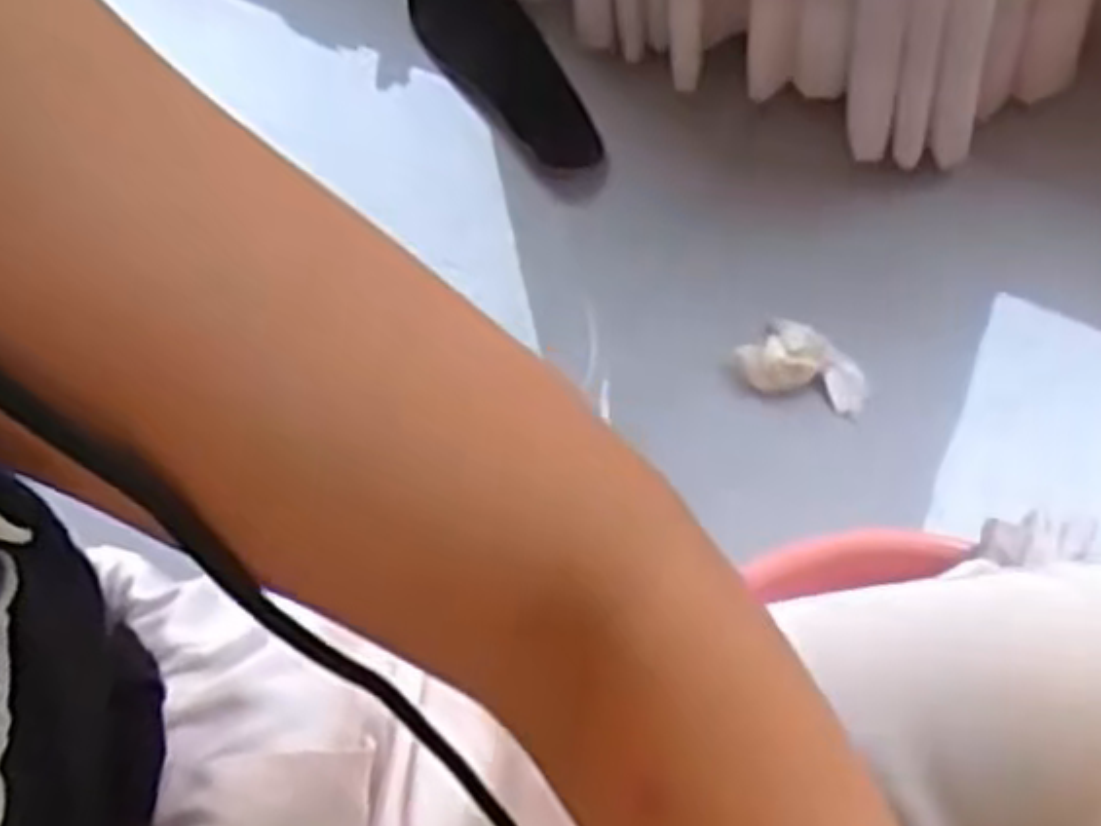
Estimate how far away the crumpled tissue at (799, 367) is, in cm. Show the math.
Edge pixels: (732, 356), (868, 390)
Physical span ≈ 10.0 cm
Apparent span = √((868 − 732)² + (390 − 356)²) = 140 px
Focal length ≈ 1380 px
Depth = focal length × physical span / apparent span = 1380 × 10.0 / 140 = 98.6 cm
